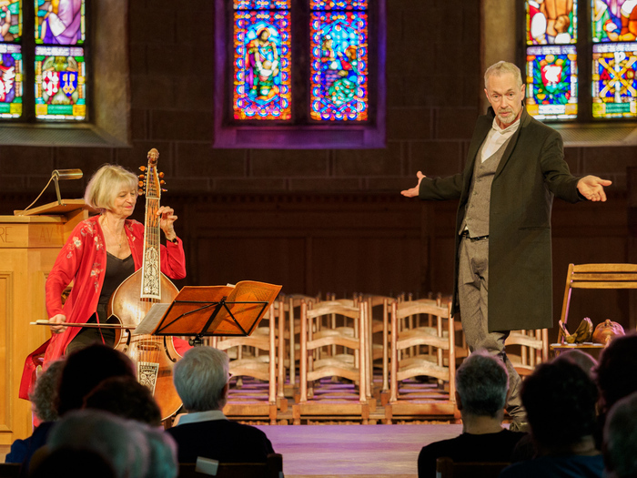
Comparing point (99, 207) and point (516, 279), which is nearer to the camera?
point (516, 279)

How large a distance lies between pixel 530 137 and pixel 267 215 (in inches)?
489

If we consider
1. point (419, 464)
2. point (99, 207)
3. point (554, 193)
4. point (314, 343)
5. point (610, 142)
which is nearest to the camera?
point (419, 464)

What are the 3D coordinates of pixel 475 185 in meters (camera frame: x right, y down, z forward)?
(0.71, -0.24, 7.49)

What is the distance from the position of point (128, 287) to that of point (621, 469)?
215 inches

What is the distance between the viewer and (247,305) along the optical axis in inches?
303

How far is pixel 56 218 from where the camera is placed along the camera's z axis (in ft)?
30.0

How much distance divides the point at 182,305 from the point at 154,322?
18cm

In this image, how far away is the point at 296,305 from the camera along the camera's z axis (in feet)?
44.3

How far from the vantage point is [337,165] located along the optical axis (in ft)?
63.5

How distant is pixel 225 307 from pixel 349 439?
1.40 m

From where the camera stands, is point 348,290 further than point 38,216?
Yes

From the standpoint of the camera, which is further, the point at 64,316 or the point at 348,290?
the point at 348,290

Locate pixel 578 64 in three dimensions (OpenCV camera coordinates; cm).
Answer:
(312, -210, 1989)

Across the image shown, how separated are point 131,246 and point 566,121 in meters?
11.8

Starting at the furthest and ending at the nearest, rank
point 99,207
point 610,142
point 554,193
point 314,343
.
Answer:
point 610,142 → point 314,343 → point 99,207 → point 554,193

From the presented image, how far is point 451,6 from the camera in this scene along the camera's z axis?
19.5 m

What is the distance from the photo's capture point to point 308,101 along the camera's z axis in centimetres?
2012

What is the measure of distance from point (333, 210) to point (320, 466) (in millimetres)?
12395

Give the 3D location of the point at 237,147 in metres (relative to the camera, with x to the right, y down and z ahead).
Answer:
(-0.94, -1.06, 19.29)

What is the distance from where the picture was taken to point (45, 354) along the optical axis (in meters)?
8.14

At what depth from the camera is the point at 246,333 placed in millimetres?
7800

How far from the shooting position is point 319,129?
19.8 metres
